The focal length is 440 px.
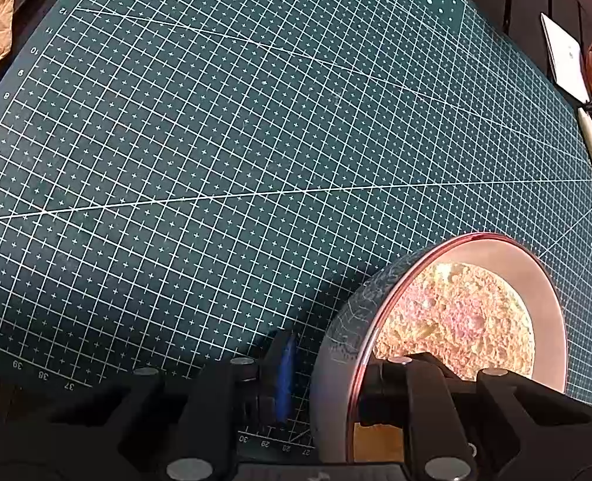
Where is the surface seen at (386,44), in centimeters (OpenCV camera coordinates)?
(4.5, -10.0, 20.3)

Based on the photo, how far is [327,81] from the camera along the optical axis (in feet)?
0.61

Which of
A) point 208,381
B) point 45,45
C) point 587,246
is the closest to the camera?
point 208,381

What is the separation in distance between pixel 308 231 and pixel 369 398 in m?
0.09

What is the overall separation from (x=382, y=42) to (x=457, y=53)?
0.195 feet

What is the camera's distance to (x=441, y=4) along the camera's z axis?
0.23 meters

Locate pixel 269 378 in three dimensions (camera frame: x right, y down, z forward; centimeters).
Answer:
(-0.7, 3.4, 10.4)

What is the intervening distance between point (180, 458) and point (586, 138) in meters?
0.37

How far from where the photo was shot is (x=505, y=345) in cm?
14.7

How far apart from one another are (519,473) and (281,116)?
0.502 ft

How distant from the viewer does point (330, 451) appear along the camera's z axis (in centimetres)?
10.8

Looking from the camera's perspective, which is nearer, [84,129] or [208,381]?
[208,381]

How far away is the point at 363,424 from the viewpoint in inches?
4.11

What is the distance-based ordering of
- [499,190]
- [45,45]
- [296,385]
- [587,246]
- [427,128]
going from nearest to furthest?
[45,45], [296,385], [427,128], [499,190], [587,246]

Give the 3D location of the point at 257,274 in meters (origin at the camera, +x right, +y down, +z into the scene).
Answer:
(-0.014, 0.013, 0.164)

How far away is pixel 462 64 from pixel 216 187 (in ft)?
0.56

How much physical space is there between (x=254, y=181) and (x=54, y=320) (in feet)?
0.29

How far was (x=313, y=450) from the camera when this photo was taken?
0.546 ft

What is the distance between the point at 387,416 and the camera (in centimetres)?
9.9

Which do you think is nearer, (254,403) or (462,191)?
(254,403)

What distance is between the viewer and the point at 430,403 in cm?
7.9

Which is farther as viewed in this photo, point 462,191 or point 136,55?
point 462,191

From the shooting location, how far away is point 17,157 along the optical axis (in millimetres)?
125
